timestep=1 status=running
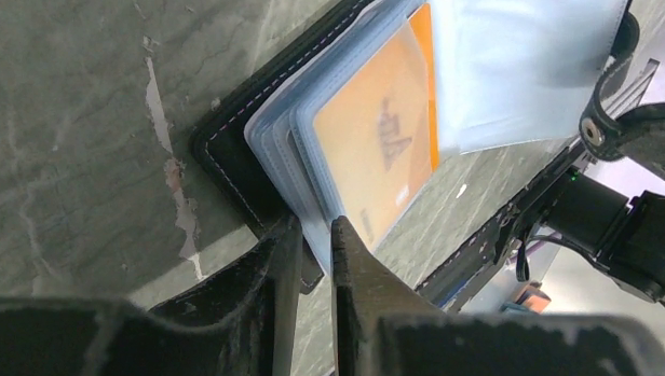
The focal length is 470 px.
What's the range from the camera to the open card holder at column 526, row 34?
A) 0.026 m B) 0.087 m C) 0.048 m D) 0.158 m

D) 0.158 m

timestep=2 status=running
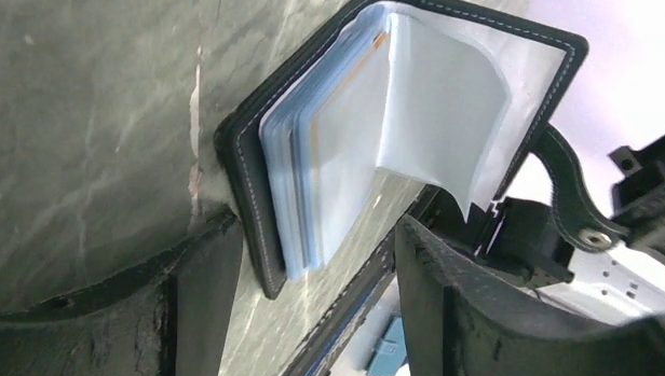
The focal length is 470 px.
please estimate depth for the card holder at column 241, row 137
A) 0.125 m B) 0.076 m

A) 0.125 m

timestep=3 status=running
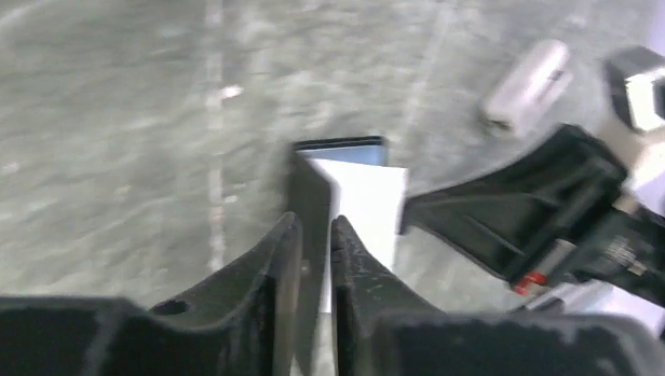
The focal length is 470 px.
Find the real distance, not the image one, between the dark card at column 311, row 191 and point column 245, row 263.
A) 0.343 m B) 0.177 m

B) 0.177 m

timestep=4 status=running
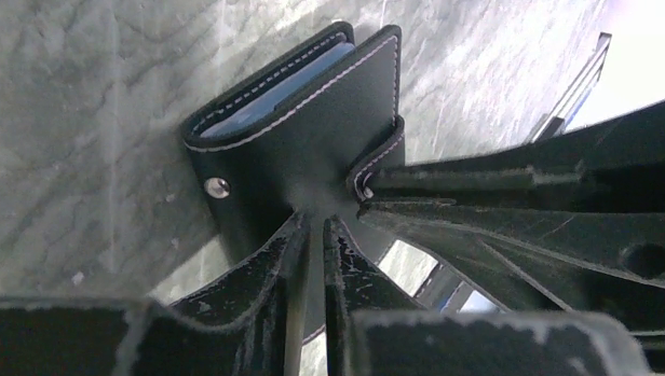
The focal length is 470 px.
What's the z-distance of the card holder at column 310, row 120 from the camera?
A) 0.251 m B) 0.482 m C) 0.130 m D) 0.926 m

C) 0.130 m

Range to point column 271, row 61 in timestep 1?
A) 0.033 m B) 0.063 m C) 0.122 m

C) 0.122 m

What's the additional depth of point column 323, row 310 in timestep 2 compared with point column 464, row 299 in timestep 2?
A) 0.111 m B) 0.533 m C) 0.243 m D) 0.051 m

C) 0.243 m

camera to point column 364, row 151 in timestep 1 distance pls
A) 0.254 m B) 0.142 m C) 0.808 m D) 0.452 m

B) 0.142 m

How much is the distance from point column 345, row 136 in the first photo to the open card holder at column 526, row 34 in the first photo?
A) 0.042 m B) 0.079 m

B) 0.079 m

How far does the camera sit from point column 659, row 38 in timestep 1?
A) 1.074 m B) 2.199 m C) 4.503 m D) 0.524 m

D) 0.524 m

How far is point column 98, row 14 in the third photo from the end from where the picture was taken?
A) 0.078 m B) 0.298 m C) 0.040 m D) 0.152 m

A) 0.078 m

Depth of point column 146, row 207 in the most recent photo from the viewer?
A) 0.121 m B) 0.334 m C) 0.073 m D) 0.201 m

A) 0.121 m

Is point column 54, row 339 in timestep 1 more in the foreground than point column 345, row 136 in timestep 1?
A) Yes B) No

A) Yes

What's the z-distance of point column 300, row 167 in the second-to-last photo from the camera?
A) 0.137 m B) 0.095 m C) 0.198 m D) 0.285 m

D) 0.285 m

